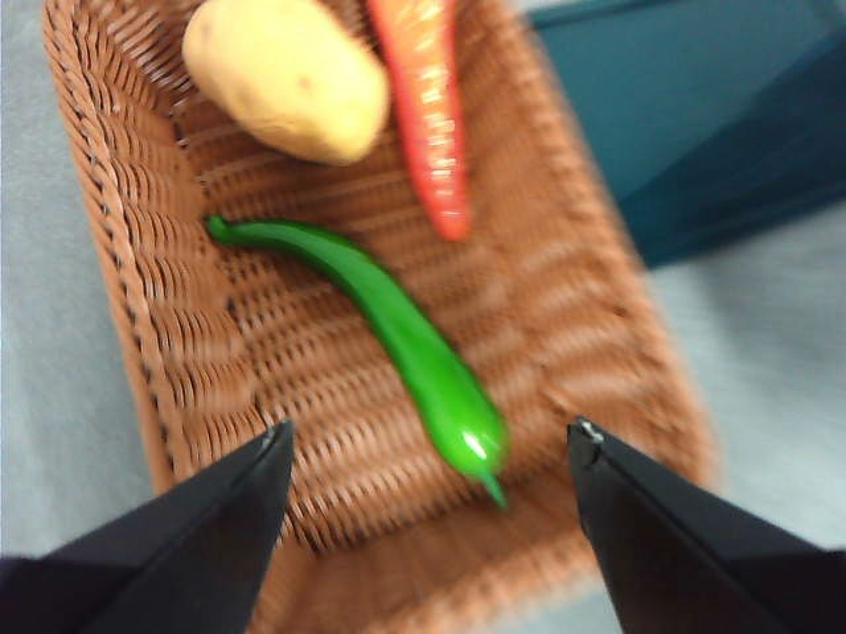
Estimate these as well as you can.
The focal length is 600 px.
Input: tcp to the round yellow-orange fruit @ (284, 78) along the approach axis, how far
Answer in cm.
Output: 16
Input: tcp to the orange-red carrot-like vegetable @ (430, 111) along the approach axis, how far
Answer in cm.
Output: 18
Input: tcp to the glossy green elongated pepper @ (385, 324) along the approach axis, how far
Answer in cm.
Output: 13
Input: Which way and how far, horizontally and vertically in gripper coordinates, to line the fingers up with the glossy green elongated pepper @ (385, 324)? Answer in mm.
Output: 21 left, 21 down
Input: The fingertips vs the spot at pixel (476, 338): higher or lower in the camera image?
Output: lower
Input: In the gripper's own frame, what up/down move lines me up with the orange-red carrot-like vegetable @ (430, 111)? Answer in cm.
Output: 6 up
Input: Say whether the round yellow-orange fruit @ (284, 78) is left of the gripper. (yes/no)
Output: yes
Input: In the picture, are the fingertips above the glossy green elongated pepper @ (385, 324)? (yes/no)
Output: no
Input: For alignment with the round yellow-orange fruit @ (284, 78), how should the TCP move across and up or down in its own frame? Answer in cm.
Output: 6 left, 8 up
